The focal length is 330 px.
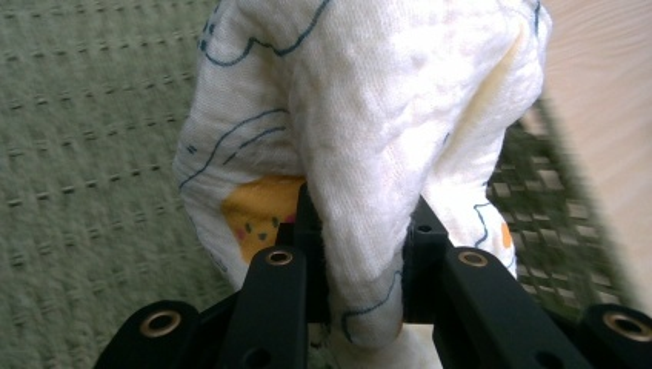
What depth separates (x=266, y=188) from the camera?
0.098 m

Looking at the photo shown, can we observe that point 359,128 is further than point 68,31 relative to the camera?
No

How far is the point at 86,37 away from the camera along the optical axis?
18.8 centimetres

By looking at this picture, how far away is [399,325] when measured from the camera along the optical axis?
0.080m

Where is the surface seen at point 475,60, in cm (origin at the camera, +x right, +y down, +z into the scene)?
(3.6, -3.0, 8.0)

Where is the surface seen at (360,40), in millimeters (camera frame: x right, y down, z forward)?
(7, -29, 68)

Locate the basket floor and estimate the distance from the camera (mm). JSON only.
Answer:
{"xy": [85, 154], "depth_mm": 175}

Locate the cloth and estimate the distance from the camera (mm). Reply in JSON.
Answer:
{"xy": [362, 145], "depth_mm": 71}

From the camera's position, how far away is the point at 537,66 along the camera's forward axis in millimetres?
90

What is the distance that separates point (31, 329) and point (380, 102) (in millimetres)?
186

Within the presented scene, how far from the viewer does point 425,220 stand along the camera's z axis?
0.268 ft

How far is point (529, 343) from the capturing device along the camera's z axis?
0.049 metres

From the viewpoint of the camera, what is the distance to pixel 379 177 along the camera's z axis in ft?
0.237

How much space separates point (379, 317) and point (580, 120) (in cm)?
37.1

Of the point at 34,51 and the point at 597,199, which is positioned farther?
the point at 597,199

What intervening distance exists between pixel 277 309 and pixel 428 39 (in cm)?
6.3

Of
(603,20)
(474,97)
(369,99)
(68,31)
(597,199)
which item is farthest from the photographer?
(603,20)

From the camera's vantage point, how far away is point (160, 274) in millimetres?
173

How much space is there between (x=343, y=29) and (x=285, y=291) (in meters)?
0.053
